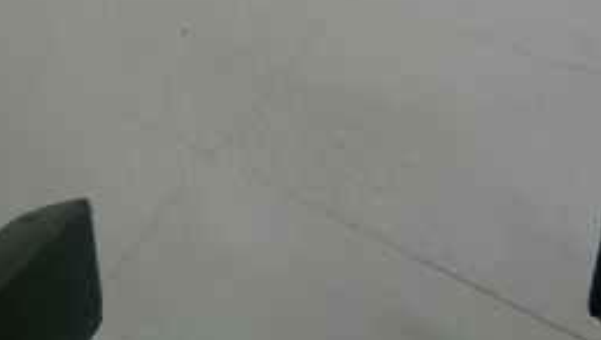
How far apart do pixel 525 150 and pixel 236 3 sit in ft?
0.43

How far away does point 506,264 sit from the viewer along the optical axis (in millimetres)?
141

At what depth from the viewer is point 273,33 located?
20.5 cm

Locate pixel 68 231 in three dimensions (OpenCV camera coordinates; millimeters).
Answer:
(-37, 10, 80)

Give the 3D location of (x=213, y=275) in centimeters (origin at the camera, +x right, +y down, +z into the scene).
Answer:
(-2.6, 3.2, 15.0)

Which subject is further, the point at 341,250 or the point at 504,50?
the point at 504,50

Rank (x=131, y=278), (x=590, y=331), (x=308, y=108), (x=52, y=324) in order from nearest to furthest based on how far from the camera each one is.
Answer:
(x=52, y=324) < (x=590, y=331) < (x=131, y=278) < (x=308, y=108)

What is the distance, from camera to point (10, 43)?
0.22 metres

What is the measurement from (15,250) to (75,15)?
0.19m

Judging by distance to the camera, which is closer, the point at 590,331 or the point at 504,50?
the point at 590,331

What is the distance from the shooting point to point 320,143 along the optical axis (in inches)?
6.78

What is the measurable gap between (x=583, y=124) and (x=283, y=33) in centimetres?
11.4

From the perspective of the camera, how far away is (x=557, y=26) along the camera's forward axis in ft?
0.62

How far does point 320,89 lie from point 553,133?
0.08m

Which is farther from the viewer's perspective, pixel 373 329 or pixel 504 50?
pixel 504 50

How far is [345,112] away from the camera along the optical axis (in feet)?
0.58

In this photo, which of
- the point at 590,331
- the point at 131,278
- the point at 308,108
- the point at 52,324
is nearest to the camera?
the point at 52,324

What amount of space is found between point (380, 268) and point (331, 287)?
1.5 cm

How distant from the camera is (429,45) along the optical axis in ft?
0.63

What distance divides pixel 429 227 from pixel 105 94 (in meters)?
0.13

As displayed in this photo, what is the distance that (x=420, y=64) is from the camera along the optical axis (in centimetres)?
18.7

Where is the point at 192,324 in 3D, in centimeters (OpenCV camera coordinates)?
(-3.1, 4.4, 14.2)

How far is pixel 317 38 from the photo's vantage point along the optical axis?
201 mm
